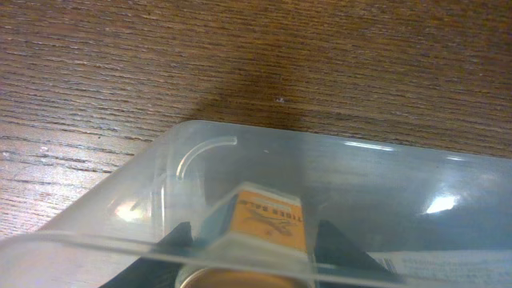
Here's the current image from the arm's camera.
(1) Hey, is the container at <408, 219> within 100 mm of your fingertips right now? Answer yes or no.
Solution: yes
